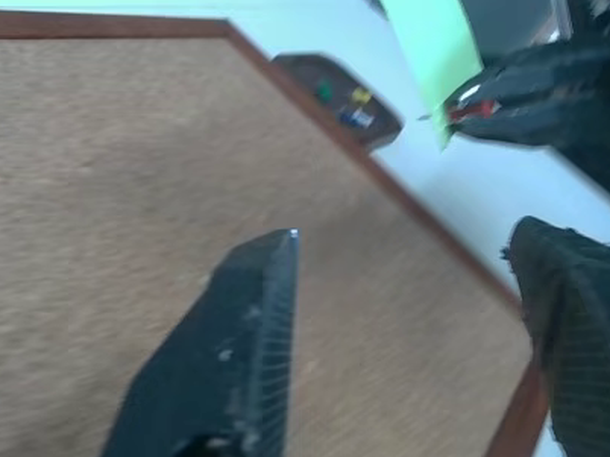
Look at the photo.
**Question:** camera to the point at [287, 248] distance pls
**Answer:** approximately 9.5 cm

**Question:** Who's closer to the camera, the point at [489, 348] or the tray located at [337, 100]?
**Answer:** the point at [489, 348]

**Question:** In terms of distance to the camera, which is greater: the point at [53, 59] or the point at [138, 305]?
**Answer:** the point at [53, 59]

**Question:** Report the point-to-point distance between the point at [287, 248] and the tray located at [337, 100].
**Answer:** approximately 31.4 cm

**Question:** Looking at this photo, what's the depth of the point at [191, 59]?
**Answer:** approximately 33.6 cm

